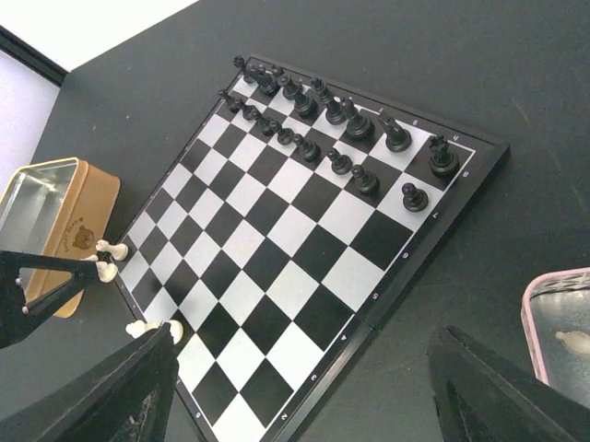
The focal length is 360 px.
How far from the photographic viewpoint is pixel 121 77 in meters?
0.580

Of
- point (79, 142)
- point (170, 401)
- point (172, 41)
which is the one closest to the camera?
point (170, 401)

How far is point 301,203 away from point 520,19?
208 mm

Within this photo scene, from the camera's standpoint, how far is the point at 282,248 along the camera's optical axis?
0.275 m

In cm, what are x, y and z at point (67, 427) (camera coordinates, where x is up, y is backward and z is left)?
(-3.1, -5.3, 3.3)

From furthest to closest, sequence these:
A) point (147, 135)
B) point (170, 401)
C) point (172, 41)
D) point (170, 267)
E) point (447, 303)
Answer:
point (172, 41)
point (147, 135)
point (170, 267)
point (447, 303)
point (170, 401)

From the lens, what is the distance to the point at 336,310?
23.5 cm

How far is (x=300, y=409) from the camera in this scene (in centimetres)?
22.6

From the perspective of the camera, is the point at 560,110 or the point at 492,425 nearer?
the point at 492,425

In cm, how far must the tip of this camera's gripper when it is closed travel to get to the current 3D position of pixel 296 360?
15.3

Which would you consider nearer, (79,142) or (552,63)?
(552,63)

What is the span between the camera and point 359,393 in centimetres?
22.4

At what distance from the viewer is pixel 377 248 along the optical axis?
237 millimetres

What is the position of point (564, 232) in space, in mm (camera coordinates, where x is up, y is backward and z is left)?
(-6, -201, -154)

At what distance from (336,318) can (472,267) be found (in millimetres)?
89

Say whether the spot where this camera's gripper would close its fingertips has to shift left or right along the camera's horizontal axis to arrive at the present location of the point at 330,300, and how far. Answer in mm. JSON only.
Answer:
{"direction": "right", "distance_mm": 23}

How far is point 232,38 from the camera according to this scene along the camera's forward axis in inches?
17.62

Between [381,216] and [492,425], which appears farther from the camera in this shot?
[381,216]

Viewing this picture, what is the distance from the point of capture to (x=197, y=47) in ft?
1.594

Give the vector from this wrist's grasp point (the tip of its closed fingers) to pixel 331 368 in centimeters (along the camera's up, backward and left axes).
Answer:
(-5.9, -13.0, -2.2)

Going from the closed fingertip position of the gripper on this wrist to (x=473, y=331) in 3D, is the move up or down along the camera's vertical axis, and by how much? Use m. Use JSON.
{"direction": "down", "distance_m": 0.029}

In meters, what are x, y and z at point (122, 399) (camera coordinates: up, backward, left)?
(-0.034, -0.068, 0.032)

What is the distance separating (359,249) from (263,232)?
0.272 ft

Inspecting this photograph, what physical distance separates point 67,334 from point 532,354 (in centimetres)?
43.9

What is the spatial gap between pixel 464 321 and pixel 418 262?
0.138 ft

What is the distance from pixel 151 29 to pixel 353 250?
55.4 centimetres

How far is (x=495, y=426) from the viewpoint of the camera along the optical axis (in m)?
0.065
